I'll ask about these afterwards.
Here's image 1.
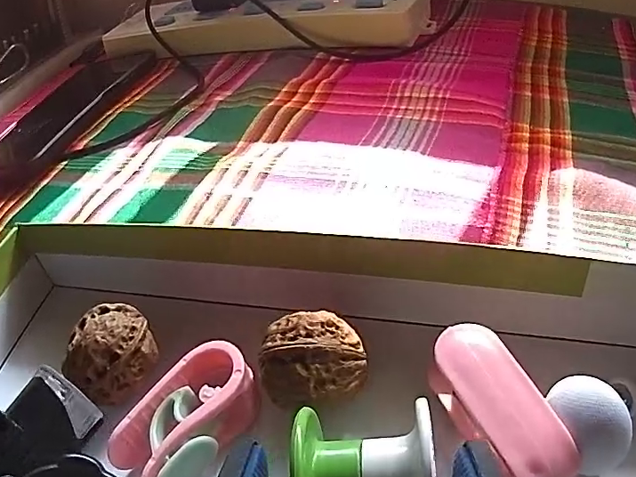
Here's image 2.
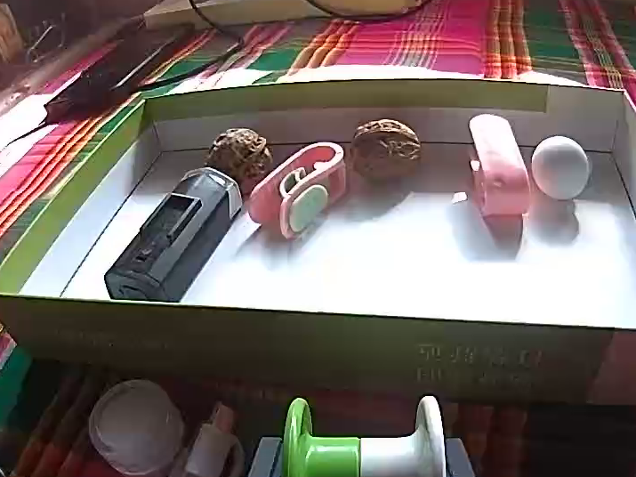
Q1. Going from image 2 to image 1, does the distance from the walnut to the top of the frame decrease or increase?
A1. Increase.

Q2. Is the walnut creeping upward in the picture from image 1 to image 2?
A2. Yes.

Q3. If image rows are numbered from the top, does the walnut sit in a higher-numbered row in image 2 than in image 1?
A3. No.

